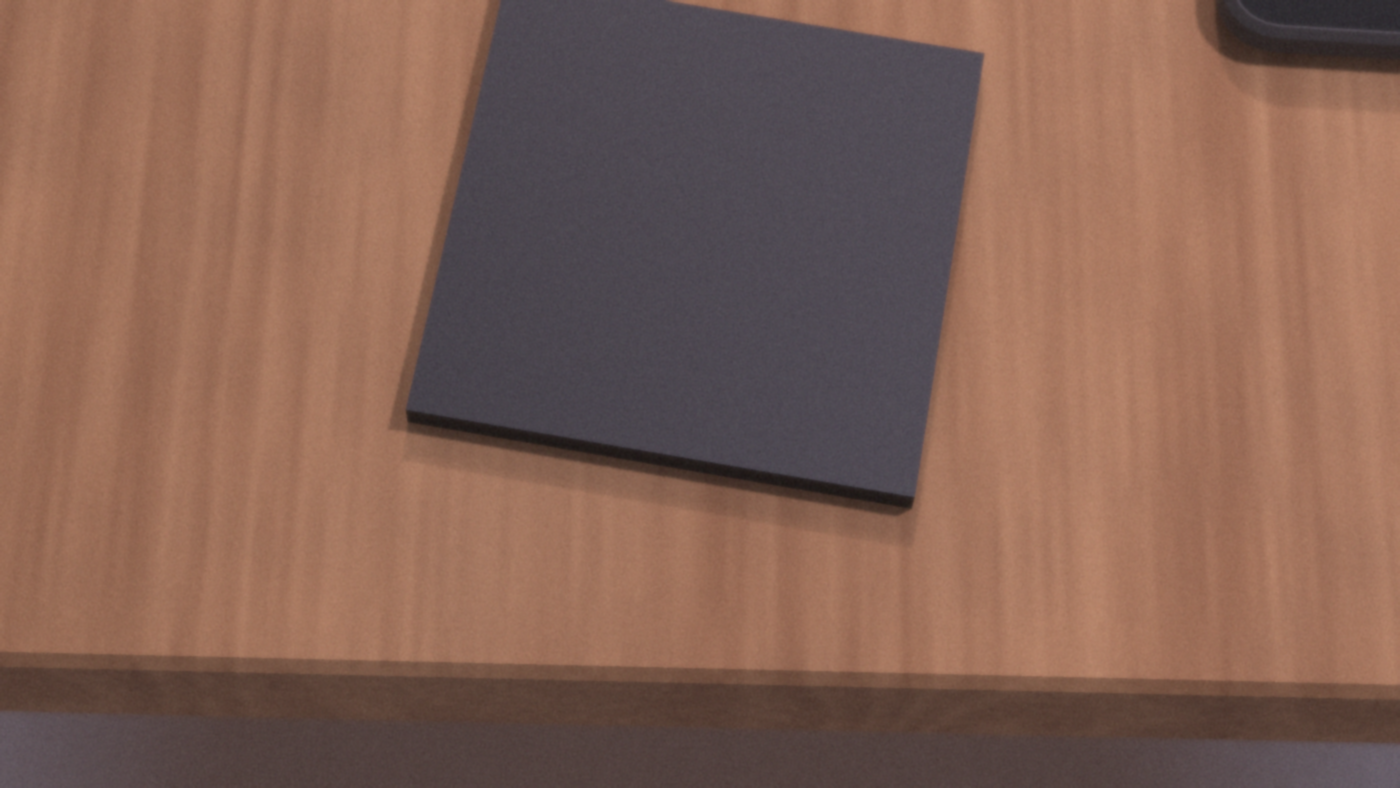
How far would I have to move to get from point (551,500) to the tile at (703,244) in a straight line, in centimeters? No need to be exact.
5 centimetres
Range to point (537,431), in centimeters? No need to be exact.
53 centimetres
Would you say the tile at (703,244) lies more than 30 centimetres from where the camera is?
yes
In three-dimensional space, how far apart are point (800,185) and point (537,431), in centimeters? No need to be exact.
7 centimetres
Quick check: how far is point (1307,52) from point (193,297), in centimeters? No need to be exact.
21 centimetres
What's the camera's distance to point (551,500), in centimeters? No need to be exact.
53 centimetres
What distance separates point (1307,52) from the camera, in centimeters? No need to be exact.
56 centimetres
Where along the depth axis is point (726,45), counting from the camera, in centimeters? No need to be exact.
56 centimetres
